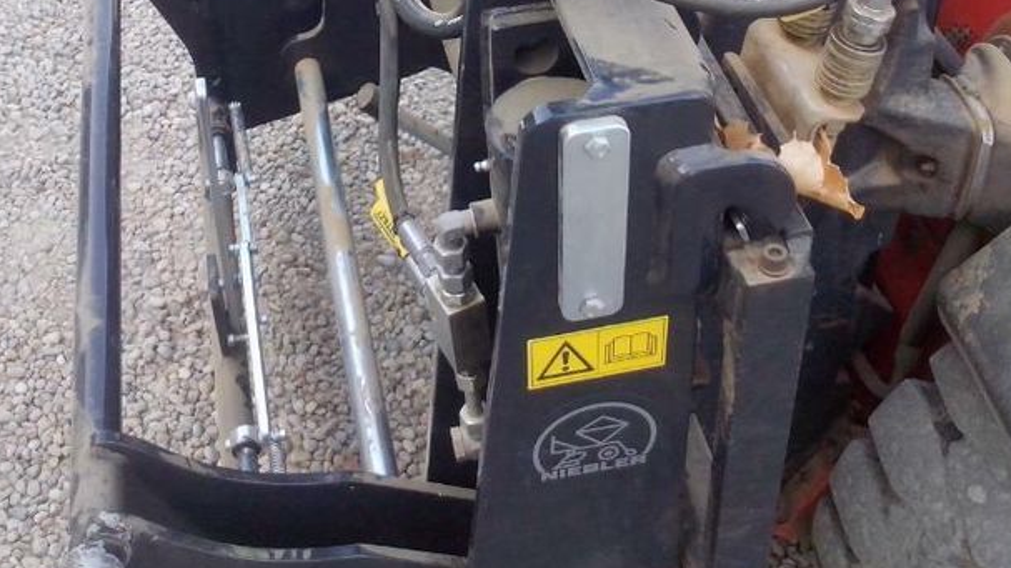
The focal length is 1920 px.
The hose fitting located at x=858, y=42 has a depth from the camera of 1.54 m.
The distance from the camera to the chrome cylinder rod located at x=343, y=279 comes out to 2.34 m.
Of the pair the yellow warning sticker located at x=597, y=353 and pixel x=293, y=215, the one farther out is pixel x=293, y=215.
